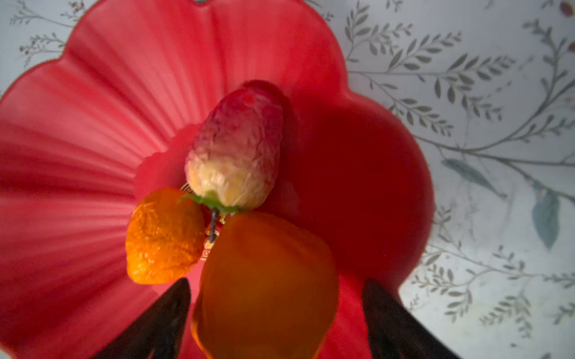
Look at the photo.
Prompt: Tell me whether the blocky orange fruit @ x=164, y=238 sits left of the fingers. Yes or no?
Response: Yes.

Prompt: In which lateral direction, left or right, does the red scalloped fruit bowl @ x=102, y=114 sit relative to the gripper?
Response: Going by the photo, left.

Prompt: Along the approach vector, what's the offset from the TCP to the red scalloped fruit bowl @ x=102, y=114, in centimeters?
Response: 8.0 centimeters forward.

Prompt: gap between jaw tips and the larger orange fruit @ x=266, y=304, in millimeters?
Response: I'd put it at 15 millimeters.

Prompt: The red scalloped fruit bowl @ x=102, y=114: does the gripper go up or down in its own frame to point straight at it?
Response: Move up.

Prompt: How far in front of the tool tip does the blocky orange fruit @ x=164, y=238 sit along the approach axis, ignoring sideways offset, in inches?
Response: Roughly 0.7 inches.

